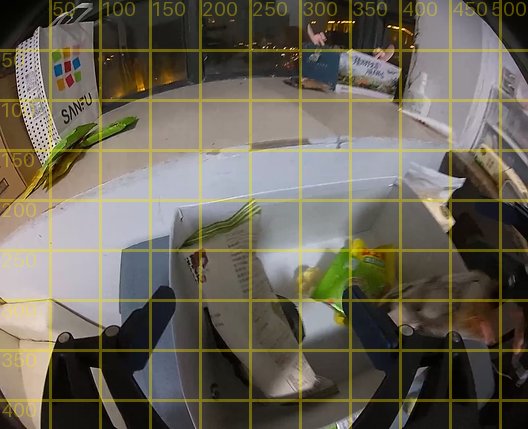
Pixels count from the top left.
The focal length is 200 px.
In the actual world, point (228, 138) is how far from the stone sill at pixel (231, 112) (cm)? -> About 11.2 cm
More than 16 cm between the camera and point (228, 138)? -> Yes
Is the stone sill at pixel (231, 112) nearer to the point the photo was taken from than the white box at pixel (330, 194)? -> No
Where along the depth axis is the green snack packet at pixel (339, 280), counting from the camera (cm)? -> About 21.5 cm
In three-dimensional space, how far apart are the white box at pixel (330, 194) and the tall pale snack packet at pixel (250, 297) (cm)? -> About 14.3 cm
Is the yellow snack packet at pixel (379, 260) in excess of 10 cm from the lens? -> Yes
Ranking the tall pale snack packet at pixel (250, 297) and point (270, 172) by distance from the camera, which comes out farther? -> Point (270, 172)
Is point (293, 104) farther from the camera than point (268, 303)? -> Yes
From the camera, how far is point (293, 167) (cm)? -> About 28.1 cm
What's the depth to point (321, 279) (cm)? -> About 22.4 cm
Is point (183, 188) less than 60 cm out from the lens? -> Yes
